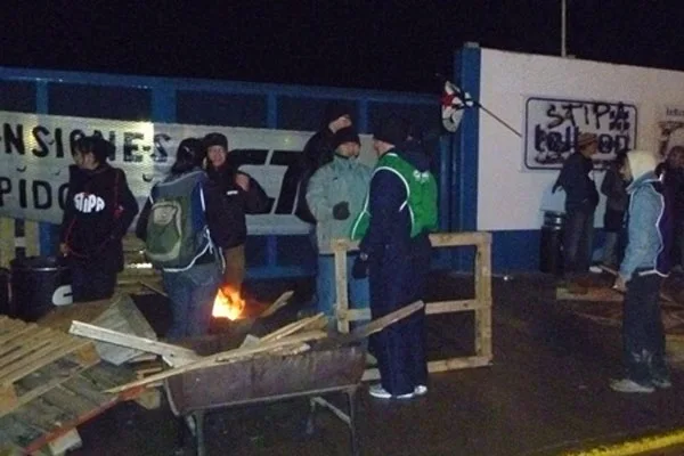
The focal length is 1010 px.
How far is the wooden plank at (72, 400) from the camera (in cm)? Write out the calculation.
Endpoints: (46, 392), (93, 409)
Real span ~ 29.0 cm
Apparent span = sqrt((93 - 46)**2 + (409 - 392)**2) = 50 px
Depth = focal length * real span / apparent span = 1010 * 29.0 / 50 = 585.8 cm
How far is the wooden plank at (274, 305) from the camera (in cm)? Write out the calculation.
Endpoints: (263, 318), (293, 290)
Real span ~ 28.8 cm
Apparent span = sqrt((293 - 263)**2 + (318 - 290)**2) = 41 px
Depth = focal length * real span / apparent span = 1010 * 28.8 / 41 = 709.5 cm
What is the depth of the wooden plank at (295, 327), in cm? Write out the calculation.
Endpoints: (261, 342), (323, 313)
Real span ~ 38.7 cm
Apparent span = sqrt((323 - 261)**2 + (342 - 313)**2) = 68 px
Depth = focal length * real span / apparent span = 1010 * 38.7 / 68 = 574.8 cm
